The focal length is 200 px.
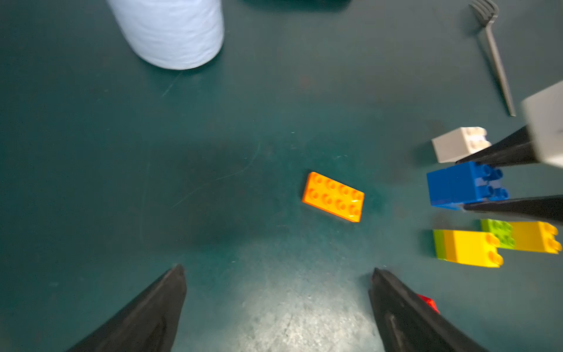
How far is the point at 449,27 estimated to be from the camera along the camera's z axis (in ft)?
1.130

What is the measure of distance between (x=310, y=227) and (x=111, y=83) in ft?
0.789

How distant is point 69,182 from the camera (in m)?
0.167

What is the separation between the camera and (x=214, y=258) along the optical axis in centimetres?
17.8

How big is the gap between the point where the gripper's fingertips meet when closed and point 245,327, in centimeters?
11.1

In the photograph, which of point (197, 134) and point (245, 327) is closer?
point (245, 327)

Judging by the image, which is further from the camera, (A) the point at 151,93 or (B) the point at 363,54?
(B) the point at 363,54

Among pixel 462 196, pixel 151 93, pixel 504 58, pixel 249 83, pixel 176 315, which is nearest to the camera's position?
pixel 176 315

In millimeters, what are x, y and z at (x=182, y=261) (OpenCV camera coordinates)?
(-85, 74, 172)

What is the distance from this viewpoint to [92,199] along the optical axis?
0.167 m

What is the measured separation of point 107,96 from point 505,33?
0.659 metres

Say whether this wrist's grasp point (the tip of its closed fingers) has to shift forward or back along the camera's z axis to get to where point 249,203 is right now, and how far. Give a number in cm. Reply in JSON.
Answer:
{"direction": "forward", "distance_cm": 10.1}

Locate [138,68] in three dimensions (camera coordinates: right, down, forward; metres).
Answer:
(-0.145, -0.099, 0.204)

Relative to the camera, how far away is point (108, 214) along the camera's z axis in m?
0.167

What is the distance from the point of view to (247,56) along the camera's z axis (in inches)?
9.35

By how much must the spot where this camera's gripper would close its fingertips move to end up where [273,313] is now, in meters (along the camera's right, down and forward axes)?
(-0.006, 0.069, 0.082)

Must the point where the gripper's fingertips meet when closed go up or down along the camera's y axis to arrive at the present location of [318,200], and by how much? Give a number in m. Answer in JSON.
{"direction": "up", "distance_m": 0.021}

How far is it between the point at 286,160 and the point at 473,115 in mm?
312

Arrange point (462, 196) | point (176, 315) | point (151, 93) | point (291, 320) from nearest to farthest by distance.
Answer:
point (176, 315) → point (462, 196) → point (291, 320) → point (151, 93)

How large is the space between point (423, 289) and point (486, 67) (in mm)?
375

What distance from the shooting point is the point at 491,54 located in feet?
1.150

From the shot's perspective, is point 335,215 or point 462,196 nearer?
point 462,196

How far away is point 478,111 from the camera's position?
12.11 inches

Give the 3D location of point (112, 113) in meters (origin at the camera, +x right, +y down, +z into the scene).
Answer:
(-0.159, -0.051, 0.188)

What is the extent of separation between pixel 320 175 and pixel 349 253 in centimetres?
8.2

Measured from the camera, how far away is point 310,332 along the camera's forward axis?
0.181 metres

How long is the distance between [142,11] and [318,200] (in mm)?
214
